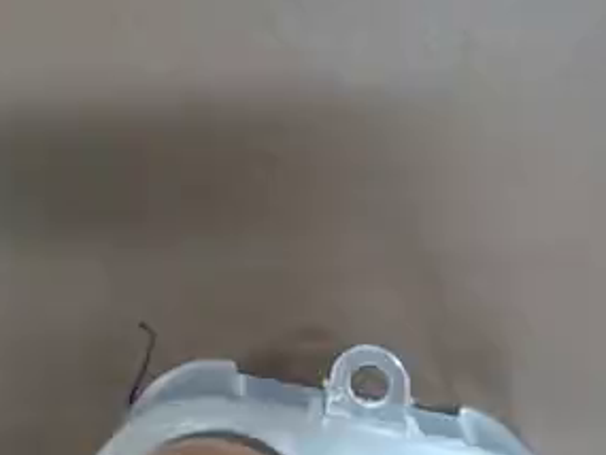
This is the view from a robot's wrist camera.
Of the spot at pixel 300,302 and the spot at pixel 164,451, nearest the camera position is the spot at pixel 164,451.
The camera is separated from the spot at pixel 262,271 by 18.5cm.
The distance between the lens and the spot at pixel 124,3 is 17.6cm.
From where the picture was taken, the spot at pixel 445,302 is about 18.6cm away.
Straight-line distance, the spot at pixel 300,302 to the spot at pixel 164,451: 5.4cm.
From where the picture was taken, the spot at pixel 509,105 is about 18.0cm away.
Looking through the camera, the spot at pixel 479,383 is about 18.9cm away.
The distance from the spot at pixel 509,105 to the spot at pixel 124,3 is 8.6cm.
